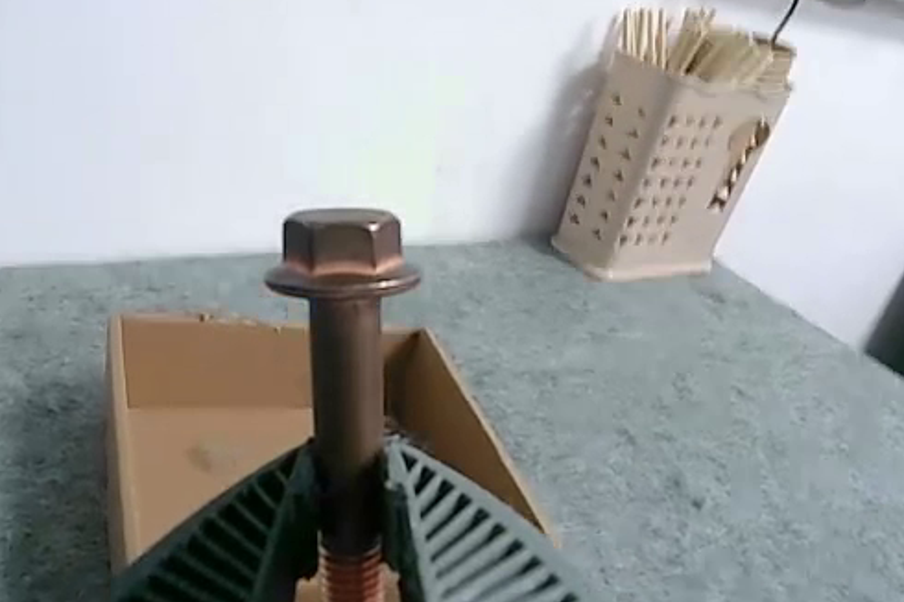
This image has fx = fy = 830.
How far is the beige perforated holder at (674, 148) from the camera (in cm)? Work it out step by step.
True size ≈ 16.0 cm
Opposite edges: (633, 278), (699, 80)
Size in the image = sqrt((699 - 633)^2 + (278 - 80)^2) = 209 px
Distance = focal length * true size / size in the image = 830 * 16.0 / 209 = 63.5 cm
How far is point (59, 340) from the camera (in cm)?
42.2
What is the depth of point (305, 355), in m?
0.405
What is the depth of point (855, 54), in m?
0.779
